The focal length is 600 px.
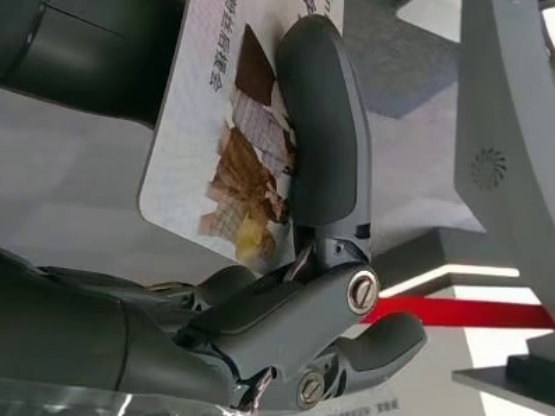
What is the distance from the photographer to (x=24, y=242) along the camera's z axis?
2.557 meters

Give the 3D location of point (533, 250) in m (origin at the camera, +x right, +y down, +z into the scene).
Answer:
(0.491, 0.081, 1.126)

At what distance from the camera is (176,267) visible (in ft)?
10.334

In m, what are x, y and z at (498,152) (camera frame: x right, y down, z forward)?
(0.457, -0.114, 1.208)

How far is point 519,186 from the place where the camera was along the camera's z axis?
3.805 feet

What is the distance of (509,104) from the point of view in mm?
1200

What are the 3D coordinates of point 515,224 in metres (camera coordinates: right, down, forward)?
(0.470, 0.031, 1.159)

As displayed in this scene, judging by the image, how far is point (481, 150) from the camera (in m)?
1.243

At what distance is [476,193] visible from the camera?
124.4 cm

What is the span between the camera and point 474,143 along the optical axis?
1.258m

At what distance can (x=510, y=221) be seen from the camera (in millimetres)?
1168

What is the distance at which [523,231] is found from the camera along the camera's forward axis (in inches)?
45.01
